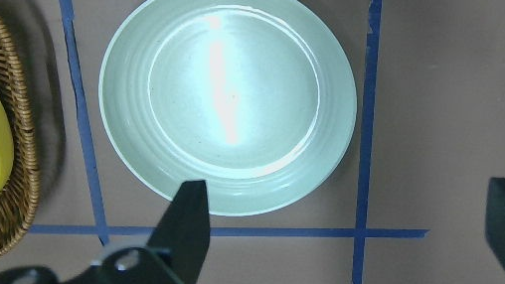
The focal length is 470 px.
To centre the basket @ (12, 208) by extending the frame, which side should I extend, right or left?
left

If you pull the basket @ (12, 208) toward the centre of the photo, on which side of it are you, right or left?
right

